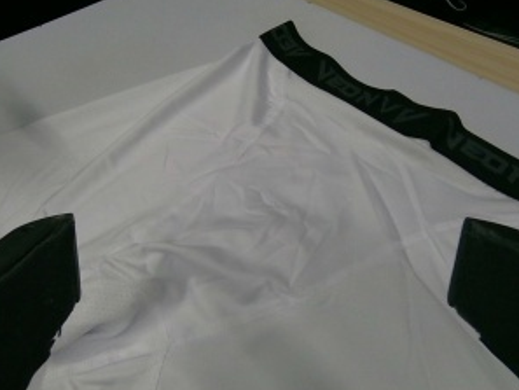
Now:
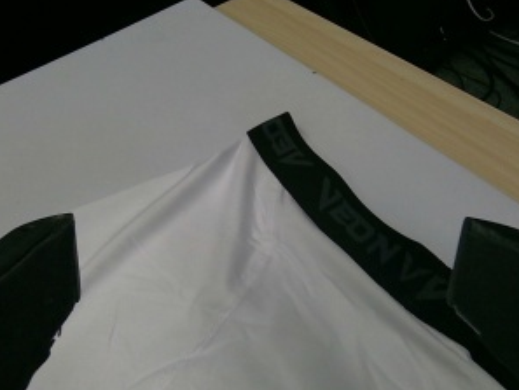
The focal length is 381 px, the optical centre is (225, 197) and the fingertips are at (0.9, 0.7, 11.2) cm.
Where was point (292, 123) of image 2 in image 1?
[295, 28]
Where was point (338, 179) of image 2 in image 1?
[331, 60]
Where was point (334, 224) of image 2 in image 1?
[330, 88]
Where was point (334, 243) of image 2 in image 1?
[331, 99]
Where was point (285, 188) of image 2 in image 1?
[292, 70]
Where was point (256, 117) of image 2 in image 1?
[265, 26]
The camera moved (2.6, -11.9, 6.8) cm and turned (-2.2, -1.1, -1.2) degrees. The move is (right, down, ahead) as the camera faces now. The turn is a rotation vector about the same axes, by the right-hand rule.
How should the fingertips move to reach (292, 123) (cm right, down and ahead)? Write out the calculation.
Same point in image 1: (295, 28)
Lens distortion: small
With the camera's turn undone = (295, 28) rotated by (2.2, 1.1, 1.2) degrees = (308, 11)
Disparity in y = 11 - 123 = -112 px
Pixels from centre = 11 - 197 = -186 px
Depth = (focal length · move down - pixels from centre · move ahead) / disparity = (381 · (-11.9) - (-186) · 6.8) / (-112) = (-4533.9 - (-1264.8)) / (-112) = -3269.1 / (-112) = 29.2 cm
Right of the camera = (x - centre x) · depth / focal length = (292 - 225) · 29.2 / 381 = 5.1 cm
Down from the camera = (y - centre y) · depth / focal length = (123 - 197) · 29.2 / 381 = -5.7 cm
From the fingertips = (right, down, depth) - fingertips = (5.1, -5.7, 29.2) - (0.9, 0.7, 11.2) = (4.2, -6.4, 18.0) cm
Between the fingers? no
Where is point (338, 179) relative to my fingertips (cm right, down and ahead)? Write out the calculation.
Same point in image 1: (331, 60)
Lens distortion: small
With the camera's turn undone = (331, 60) rotated by (2.2, 1.1, 1.2) degrees = (344, 45)
Disparity in y = 45 - 179 = -134 px
Pixels from centre = 45 - 197 = -152 px
Depth = (focal length · move down - pixels from centre · move ahead) / disparity = (381 · (-11.9) - (-152) · 6.8) / (-134) = (-4533.9 - (-1033.6)) / (-134) = -3500.3 / (-134) = 26.1 cm
Right of the camera = (x - centre x) · depth / focal length = (338 - 225) · 26.1 / 381 = 7.7 cm
Down from the camera = (y - centre y) · depth / focal length = (179 - 197) · 26.1 / 381 = -1.2 cm
From the fingertips = (right, down, depth) - fingertips = (7.7, -1.2, 26.1) - (0.9, 0.7, 11.2) = (6.8, -1.9, 14.9) cm
Between the fingers? no
